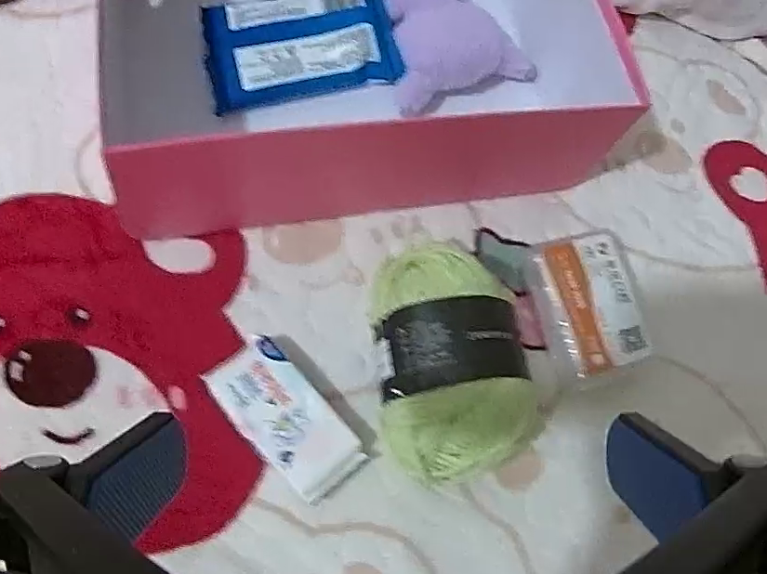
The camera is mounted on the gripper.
Q: Which side of the purple plush at (457, 44) is the orange-and-white packet at (586, 303) on in the image, left or right?
A: Right
Q: Which way across the photo must the orange-and-white packet at (586, 303) be dragged so that it reaches the small white packet at (288, 416)? Answer right or left.
A: Left
Q: The pink box at (372, 170) is the destination. Which way should the orange-and-white packet at (586, 303) be pushed: left or right?
A: Left
Q: Considering only the image's vertical axis, to reach the small white packet at (288, 416), which way does the orange-and-white packet at (586, 303) need to move?
A: Down
Q: To reach the small white packet at (288, 416), which way would the green yarn ball at (447, 363) need to slide across the image, right or left?
A: Left
Q: To reach the pink box at (372, 170), which vertical direction in the picture must the small white packet at (288, 416) travel?
A: Up
